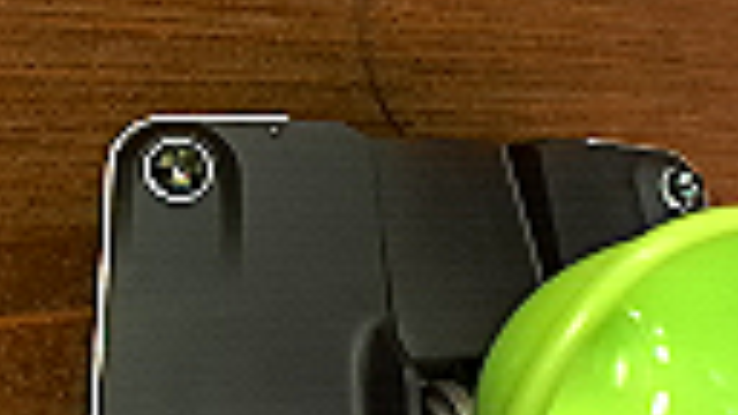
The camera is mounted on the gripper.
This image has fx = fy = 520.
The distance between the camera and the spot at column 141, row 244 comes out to 0.416 m.
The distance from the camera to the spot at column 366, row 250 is 0.459 m.
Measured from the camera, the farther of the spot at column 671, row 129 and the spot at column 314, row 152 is the spot at column 671, row 129.
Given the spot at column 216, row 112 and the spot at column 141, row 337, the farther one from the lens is the spot at column 216, row 112.
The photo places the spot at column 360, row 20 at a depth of 0.865 m.
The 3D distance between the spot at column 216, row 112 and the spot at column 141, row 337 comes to 0.436 m.
